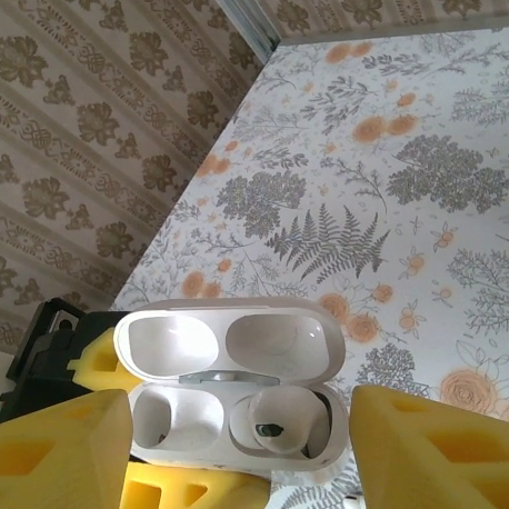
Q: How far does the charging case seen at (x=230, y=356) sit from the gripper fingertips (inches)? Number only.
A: 0.7
